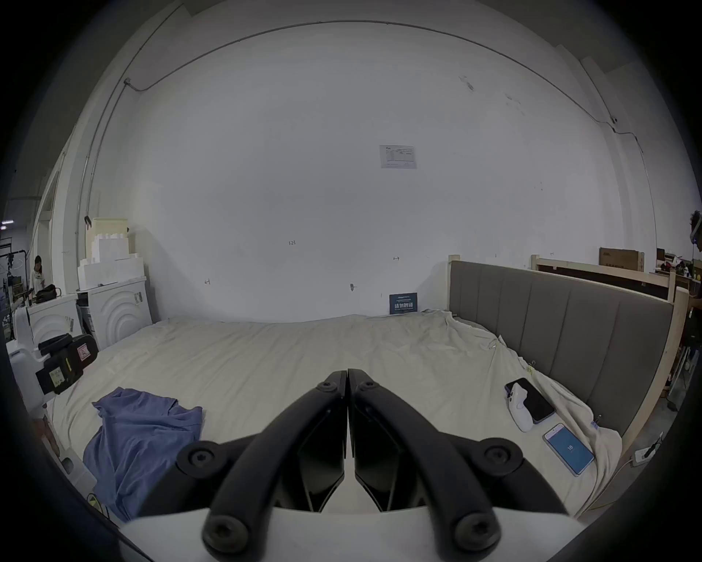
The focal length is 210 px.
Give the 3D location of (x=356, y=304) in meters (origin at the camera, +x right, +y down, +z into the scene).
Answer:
(0.030, 0.135, 1.237)

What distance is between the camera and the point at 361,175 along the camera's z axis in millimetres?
1128

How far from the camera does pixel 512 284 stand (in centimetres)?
59.1

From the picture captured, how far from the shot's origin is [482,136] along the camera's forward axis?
1068mm

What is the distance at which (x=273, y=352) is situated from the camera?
30.40 inches

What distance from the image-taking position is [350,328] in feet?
3.354

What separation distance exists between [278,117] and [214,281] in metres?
1.177

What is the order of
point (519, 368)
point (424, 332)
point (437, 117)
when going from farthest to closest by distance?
point (437, 117), point (424, 332), point (519, 368)

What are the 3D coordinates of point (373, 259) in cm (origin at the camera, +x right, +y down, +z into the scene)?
(13.0, -12.9, 120.4)

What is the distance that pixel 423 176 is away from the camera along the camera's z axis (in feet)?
3.714

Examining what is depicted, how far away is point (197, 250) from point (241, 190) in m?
0.512

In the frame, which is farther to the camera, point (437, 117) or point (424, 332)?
point (437, 117)

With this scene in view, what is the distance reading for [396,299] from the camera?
1.240 m

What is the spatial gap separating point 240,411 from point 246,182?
1.244 m

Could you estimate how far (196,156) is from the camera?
1055mm

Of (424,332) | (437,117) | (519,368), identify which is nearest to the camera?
(519,368)

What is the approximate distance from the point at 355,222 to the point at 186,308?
136.1cm

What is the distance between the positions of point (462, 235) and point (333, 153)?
0.952 meters

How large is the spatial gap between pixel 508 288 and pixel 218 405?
1.006m

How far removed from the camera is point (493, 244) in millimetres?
1199

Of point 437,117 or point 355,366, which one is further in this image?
point 437,117

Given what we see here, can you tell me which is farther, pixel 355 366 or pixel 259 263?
pixel 259 263

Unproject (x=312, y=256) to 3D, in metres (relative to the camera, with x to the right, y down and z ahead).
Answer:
(-0.227, -0.148, 1.193)
